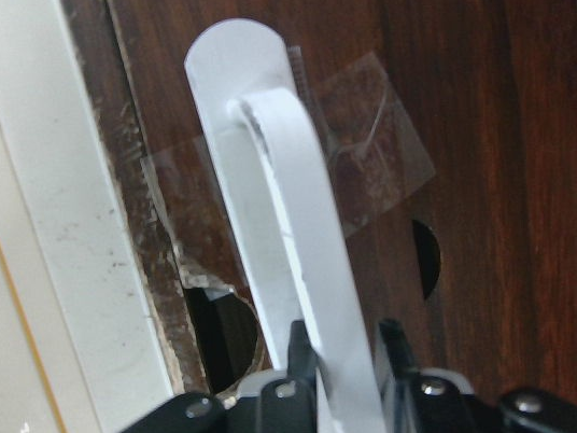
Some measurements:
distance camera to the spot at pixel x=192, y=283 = 0.18 meters
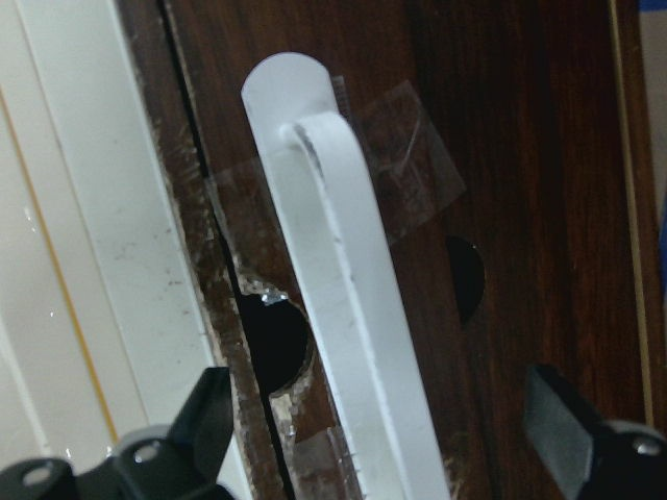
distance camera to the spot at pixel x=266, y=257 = 0.17 meters
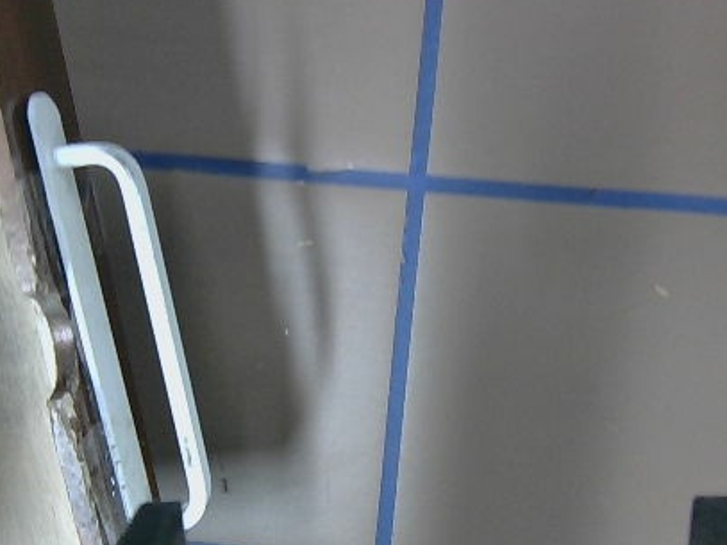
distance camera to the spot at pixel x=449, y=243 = 0.48 meters
